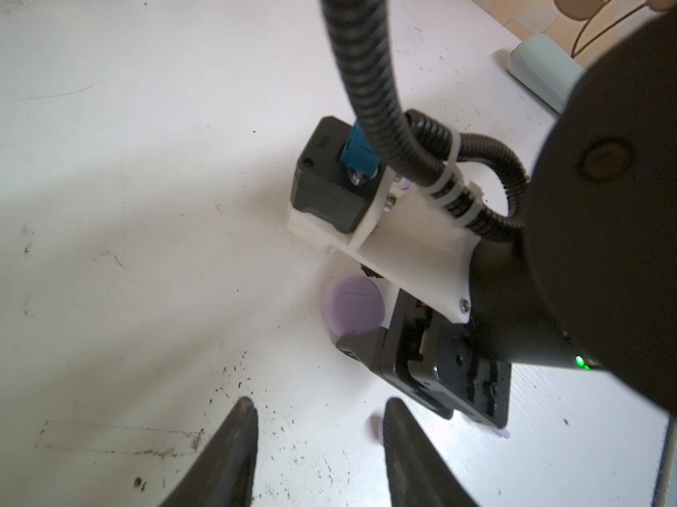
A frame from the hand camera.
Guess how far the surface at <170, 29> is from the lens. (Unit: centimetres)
about 31.2 cm
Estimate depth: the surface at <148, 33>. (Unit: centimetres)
about 30.0 cm
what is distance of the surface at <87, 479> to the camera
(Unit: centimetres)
about 14.7 cm
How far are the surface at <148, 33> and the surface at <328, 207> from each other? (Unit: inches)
about 13.8 in
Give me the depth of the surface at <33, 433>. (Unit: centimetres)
about 14.7 cm
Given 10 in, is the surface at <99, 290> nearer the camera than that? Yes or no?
yes
